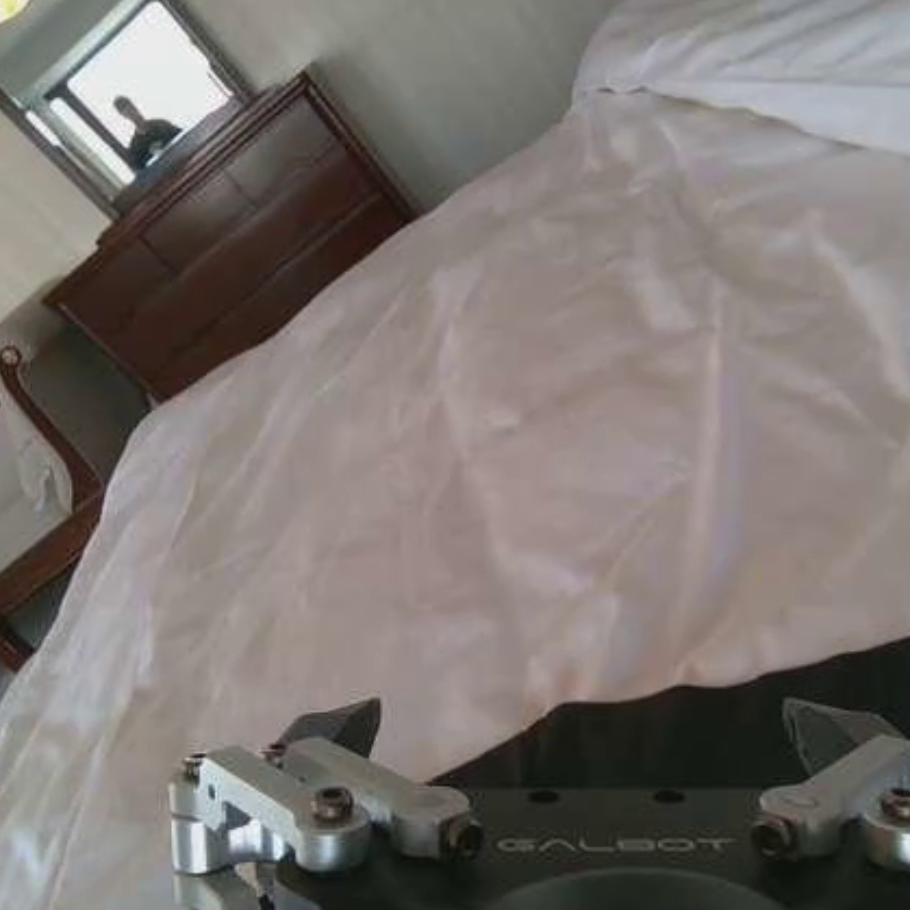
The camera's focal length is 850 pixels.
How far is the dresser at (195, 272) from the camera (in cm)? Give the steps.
Actual size ≈ 109.8 cm
Opposite edges: (106, 348), (356, 138)
Size in pixels = √((356 − 106)² + (348 − 138)²) = 326 px
Distance from the camera = focal length × actual size ÷ size in pixels = 850 × 109.8 ÷ 326 = 286.3 cm
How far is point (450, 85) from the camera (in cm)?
307.4
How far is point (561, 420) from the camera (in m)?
0.67
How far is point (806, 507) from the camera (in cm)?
45.9
